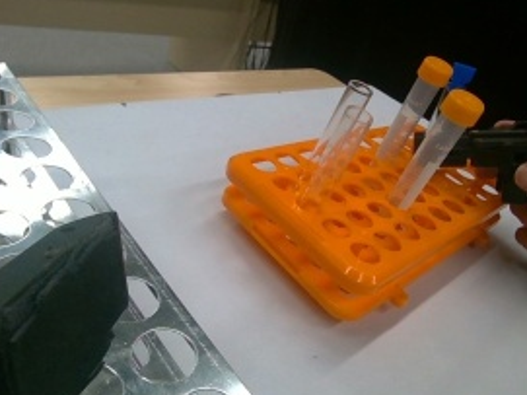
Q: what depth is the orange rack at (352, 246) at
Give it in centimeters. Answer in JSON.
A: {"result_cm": 23.8}
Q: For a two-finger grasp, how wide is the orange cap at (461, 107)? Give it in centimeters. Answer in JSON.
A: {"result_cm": 2.0}
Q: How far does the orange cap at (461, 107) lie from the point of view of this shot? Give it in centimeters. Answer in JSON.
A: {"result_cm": 22.7}
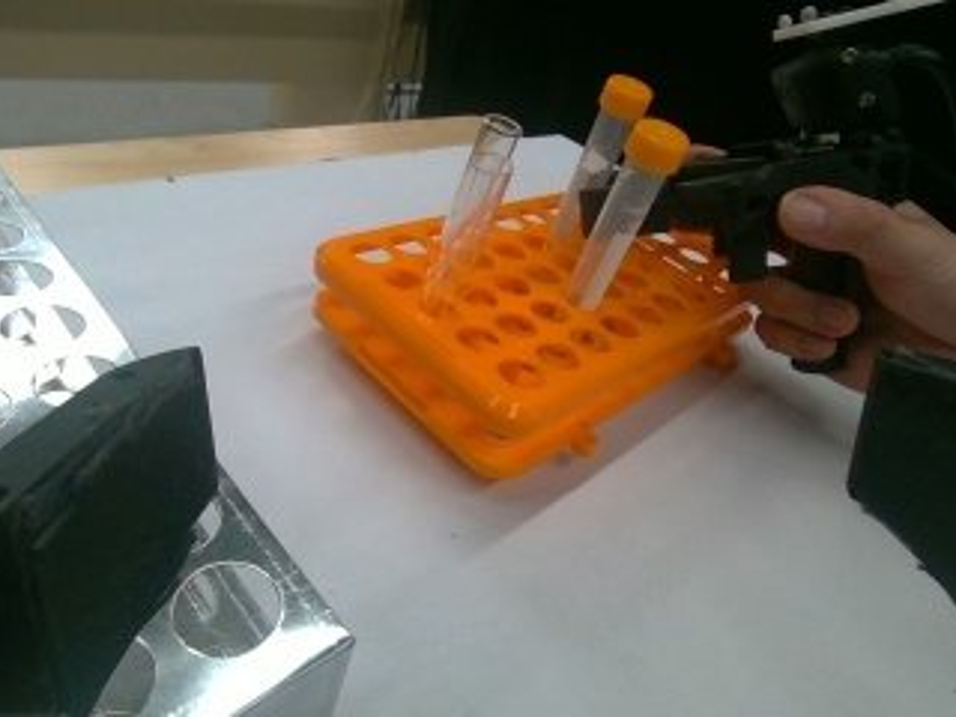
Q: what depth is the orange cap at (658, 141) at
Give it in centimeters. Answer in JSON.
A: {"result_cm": 22.9}
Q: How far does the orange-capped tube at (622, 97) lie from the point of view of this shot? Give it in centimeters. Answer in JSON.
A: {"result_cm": 27.9}
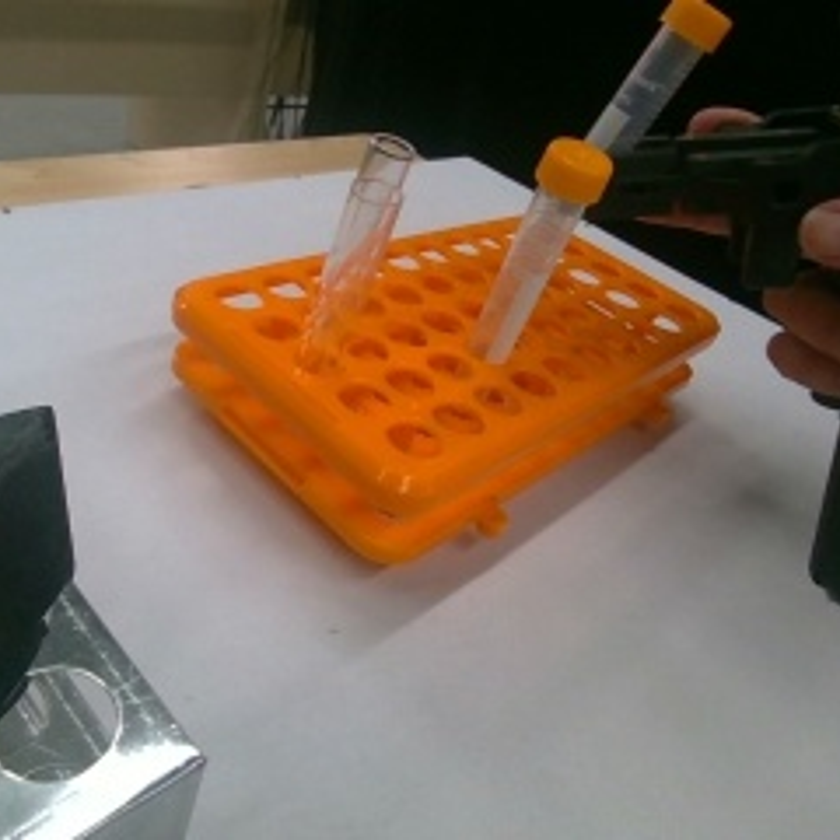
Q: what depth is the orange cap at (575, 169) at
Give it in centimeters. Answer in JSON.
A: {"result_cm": 22.7}
